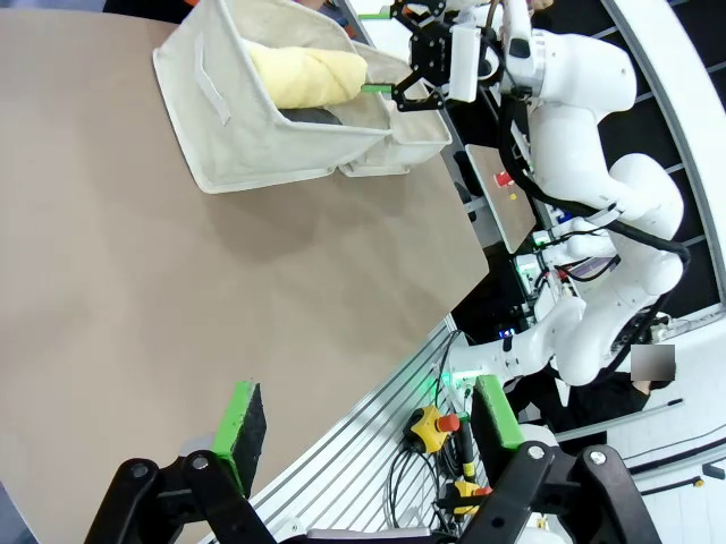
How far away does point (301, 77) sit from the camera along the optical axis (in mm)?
437

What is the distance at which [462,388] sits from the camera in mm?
1021

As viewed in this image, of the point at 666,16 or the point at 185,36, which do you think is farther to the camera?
the point at 666,16

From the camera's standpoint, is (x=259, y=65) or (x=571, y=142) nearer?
(x=259, y=65)

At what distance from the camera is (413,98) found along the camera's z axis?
32.89 inches

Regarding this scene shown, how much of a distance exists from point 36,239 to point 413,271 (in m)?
0.630

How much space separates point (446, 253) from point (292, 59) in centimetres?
61.9

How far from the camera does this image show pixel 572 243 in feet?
5.790

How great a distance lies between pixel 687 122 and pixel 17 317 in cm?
418.8

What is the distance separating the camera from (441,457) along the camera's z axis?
898 mm

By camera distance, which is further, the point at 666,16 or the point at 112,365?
the point at 666,16

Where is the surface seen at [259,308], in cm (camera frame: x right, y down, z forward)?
(-11.5, 3.4, 45.1)

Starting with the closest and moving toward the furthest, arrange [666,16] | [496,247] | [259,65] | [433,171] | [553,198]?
[259,65], [553,198], [433,171], [496,247], [666,16]

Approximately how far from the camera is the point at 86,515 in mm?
228

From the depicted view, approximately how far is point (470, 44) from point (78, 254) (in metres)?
0.404

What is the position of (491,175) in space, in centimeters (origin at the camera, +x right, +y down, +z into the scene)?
(69.0, -55.2, 206.7)

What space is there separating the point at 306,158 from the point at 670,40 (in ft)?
12.898

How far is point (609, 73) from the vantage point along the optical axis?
1.213 feet

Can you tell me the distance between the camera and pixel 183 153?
426mm

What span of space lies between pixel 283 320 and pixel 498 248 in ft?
5.759

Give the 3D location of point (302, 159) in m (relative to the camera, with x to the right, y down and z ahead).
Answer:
(-0.074, -0.148, 0.492)

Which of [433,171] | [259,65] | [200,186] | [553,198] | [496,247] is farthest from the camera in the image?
[496,247]

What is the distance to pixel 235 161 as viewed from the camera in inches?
16.28
